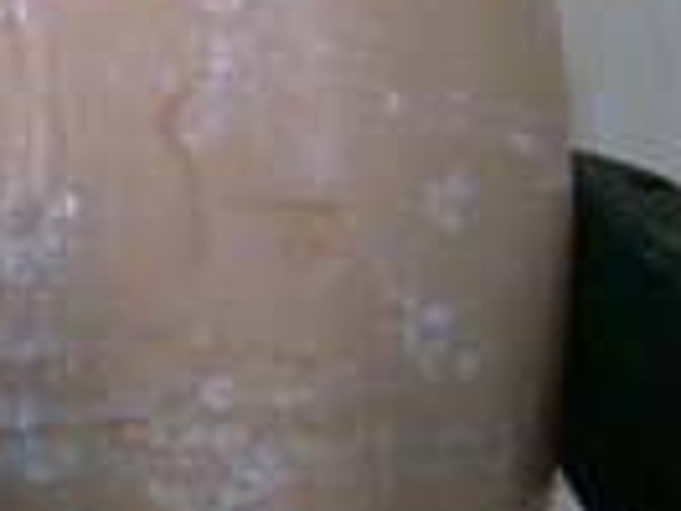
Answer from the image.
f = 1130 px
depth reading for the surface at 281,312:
73 mm.
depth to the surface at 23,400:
72 mm.
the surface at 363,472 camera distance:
76 mm.
